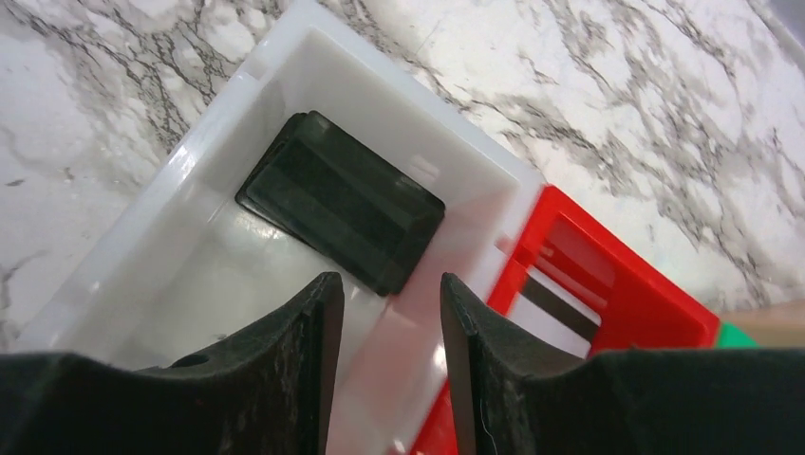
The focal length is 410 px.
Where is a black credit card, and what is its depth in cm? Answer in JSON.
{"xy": [343, 201], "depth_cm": 20.8}
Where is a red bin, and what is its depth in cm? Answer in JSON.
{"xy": [664, 313], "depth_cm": 19.8}
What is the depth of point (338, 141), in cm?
20.8
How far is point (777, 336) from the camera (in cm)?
26.6
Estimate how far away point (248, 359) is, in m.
0.07
